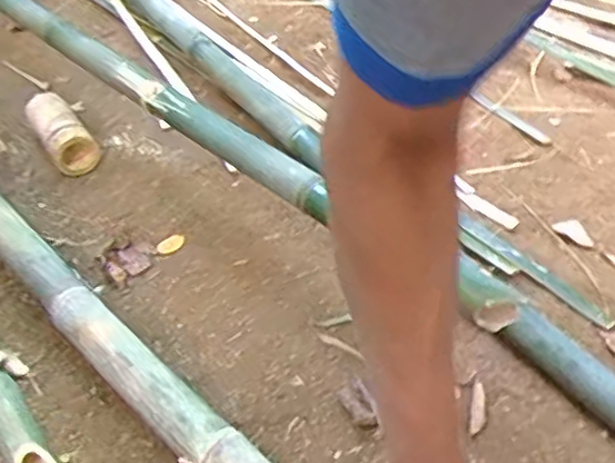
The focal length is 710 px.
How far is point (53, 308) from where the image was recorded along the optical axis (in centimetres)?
116.4

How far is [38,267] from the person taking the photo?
3.949 feet

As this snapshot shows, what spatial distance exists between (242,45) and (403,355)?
5.637ft

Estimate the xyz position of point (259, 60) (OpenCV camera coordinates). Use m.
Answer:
(-0.132, -0.472, 1.960)

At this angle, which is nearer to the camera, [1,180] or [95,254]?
[95,254]

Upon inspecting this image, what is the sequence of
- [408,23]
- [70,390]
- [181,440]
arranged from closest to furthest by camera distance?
1. [408,23]
2. [181,440]
3. [70,390]

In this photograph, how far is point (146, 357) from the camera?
101.5 cm

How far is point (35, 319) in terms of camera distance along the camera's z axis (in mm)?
1296

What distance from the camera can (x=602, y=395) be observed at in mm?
988

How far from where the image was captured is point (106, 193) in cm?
157.8

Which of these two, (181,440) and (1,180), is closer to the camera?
(181,440)

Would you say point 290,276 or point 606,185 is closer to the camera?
point 290,276

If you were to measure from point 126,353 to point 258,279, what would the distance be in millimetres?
339

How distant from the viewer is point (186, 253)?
1377 millimetres

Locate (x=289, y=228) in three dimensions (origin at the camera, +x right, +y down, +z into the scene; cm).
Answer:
(-3.5, -0.5, 138.1)

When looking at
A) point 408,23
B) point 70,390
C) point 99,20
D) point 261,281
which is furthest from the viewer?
point 99,20

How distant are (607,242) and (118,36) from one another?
175.5 centimetres

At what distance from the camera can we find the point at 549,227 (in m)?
1.35

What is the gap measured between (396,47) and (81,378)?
1029 mm

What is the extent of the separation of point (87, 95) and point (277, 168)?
3.646ft

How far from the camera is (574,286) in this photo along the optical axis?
1219 millimetres

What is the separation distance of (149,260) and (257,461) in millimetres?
579

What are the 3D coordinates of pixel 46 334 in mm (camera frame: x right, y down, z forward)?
(-464, 183, 1265)
